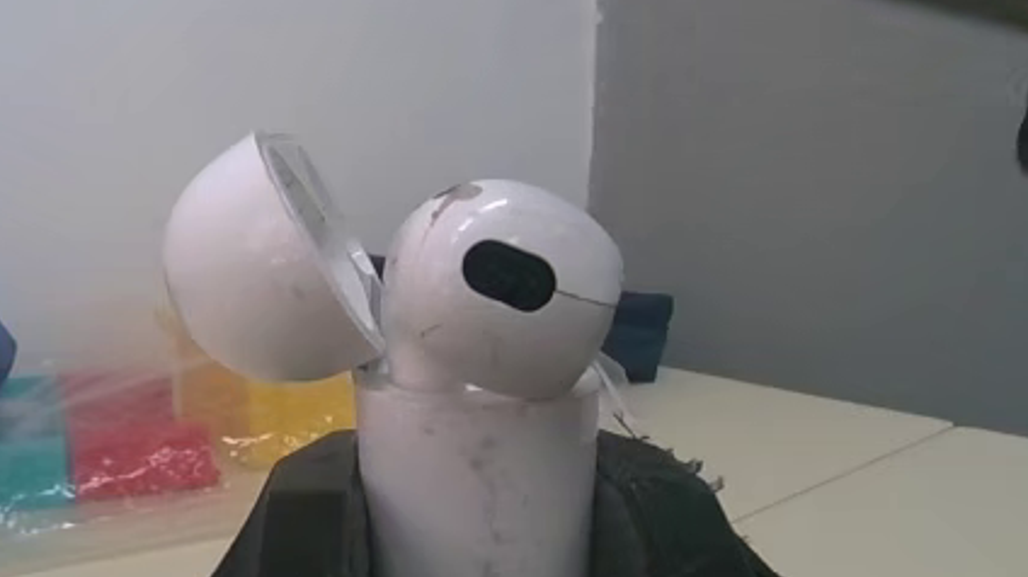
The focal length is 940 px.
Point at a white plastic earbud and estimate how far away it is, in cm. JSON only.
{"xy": [500, 294], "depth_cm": 7.0}
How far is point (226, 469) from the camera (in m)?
0.47
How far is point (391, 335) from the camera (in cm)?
7.5
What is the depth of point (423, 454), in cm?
7.6
